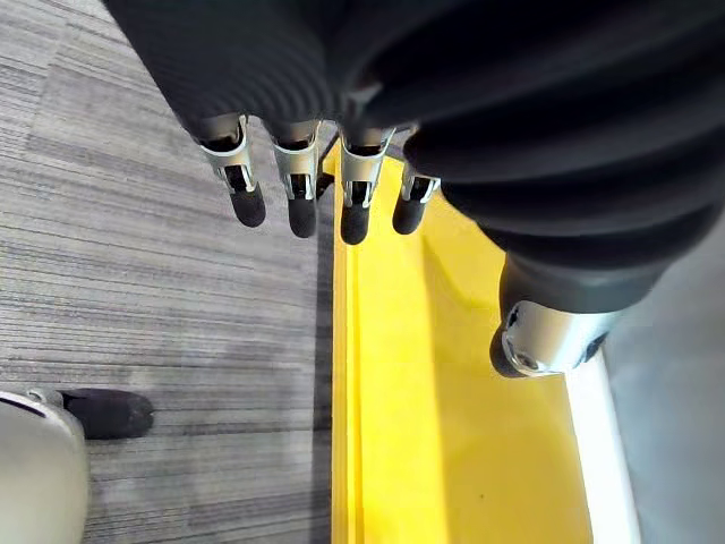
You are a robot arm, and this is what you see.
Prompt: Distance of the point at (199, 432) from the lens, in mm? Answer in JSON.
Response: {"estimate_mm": 507}

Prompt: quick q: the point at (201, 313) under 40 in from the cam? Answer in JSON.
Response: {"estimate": true}

